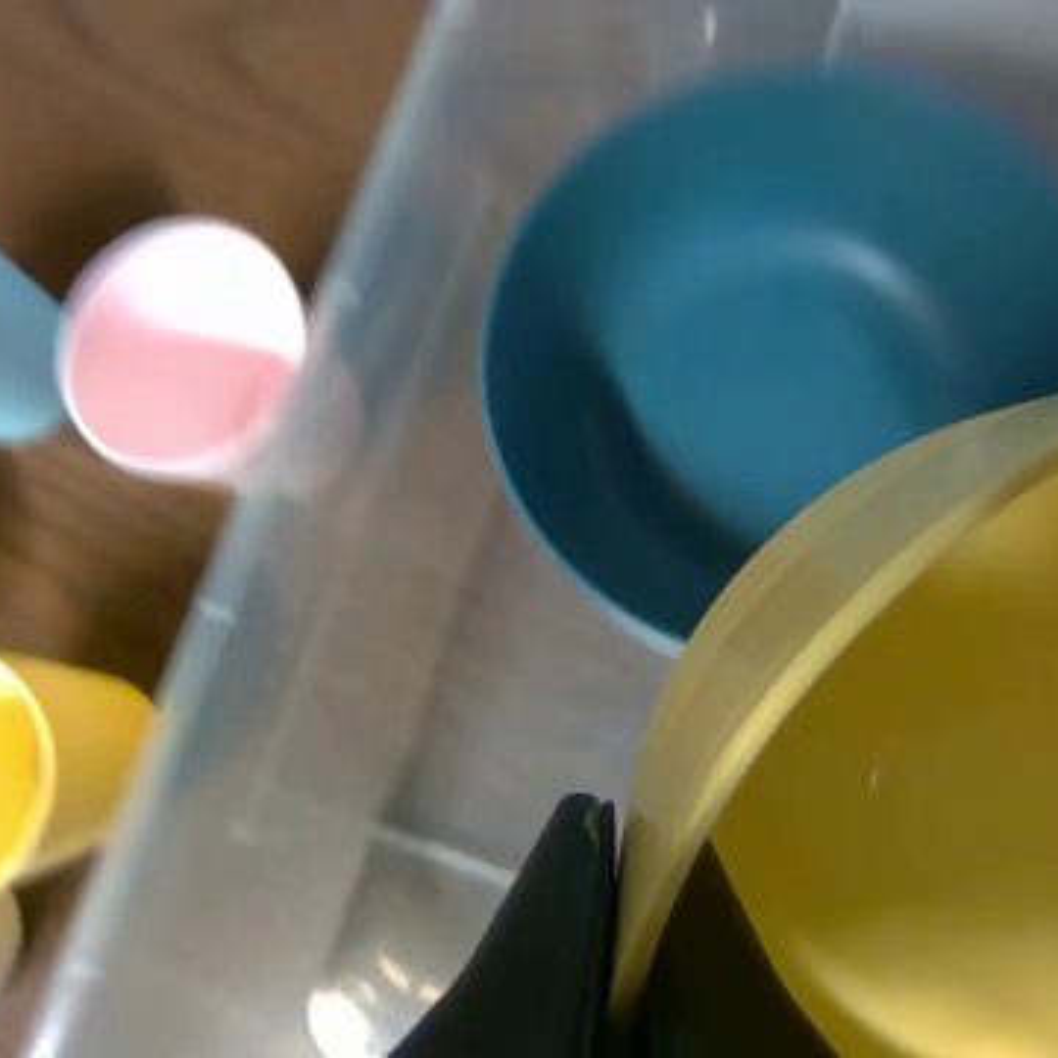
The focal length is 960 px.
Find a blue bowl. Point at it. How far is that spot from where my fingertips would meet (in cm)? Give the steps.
Where the fingertips would meet: at (612, 875), depth: about 9.5 cm
Blue bowl: at (803, 280), depth: about 30.1 cm
Ahead = object depth - fingertip depth = 30.1 - 9.5 = 20.6 cm
Right of the fingertips: about 6.0 cm
Down from the fingertips: about -11.2 cm
Straight-line distance = sqrt(ahead^2 + right^2 + down^2) = sqrt(20.6^2 + 6.0^2 + (-11.2)^2) = 24.2 cm
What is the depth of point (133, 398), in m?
0.296
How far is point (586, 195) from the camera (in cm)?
25.8
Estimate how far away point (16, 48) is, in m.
0.404
